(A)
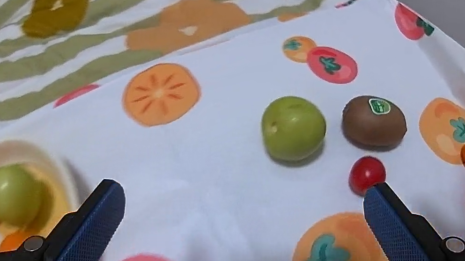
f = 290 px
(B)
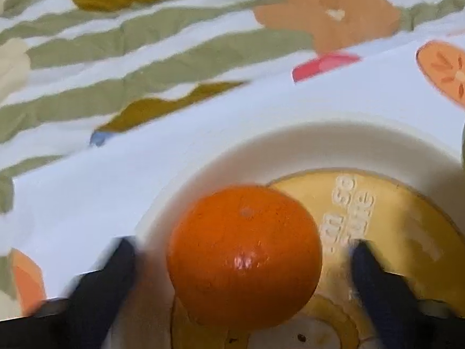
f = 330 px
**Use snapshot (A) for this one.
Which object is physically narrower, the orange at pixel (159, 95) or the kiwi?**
The kiwi

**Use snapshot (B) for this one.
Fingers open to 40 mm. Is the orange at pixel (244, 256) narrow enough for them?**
No

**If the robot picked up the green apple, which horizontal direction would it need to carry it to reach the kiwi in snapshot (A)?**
Right

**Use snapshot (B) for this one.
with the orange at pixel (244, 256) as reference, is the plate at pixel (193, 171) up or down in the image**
Up

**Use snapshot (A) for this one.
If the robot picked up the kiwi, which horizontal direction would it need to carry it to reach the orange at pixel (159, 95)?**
Left

